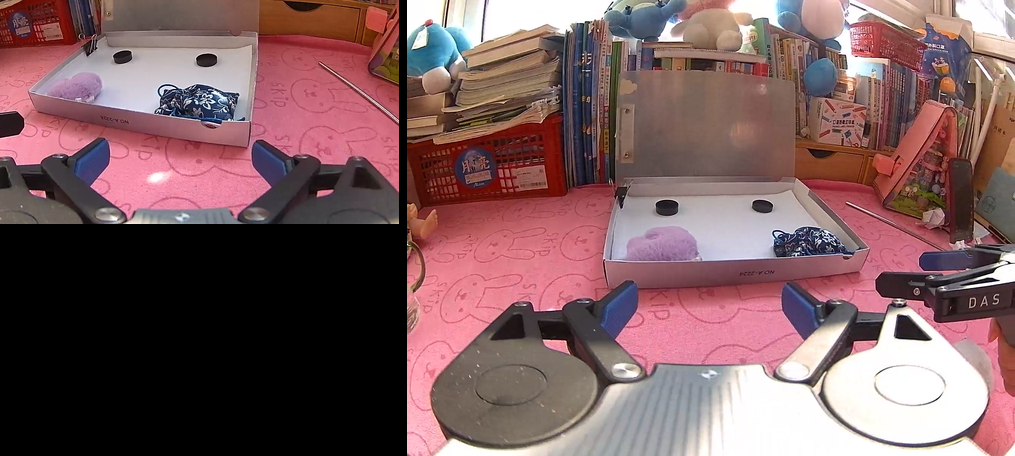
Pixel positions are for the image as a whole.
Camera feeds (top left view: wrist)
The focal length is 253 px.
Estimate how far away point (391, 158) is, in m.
0.19
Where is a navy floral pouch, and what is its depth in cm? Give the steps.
Pixel: (199, 103)
Edges: (159, 96), (235, 107)
Size in pixels = sqrt((235 - 159)^2 + (107 - 96)^2) = 77 px
True size: about 8.5 cm
Distance = focal length * true size / size in pixels = 253 * 8.5 / 77 = 27.9 cm
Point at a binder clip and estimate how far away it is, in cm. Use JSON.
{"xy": [91, 45], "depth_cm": 43.7}
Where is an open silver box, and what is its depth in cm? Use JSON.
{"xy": [152, 128], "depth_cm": 26.2}
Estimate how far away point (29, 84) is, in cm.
40.3
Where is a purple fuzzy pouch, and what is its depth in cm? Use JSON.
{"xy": [76, 86], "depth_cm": 30.7}
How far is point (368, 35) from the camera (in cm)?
37.9
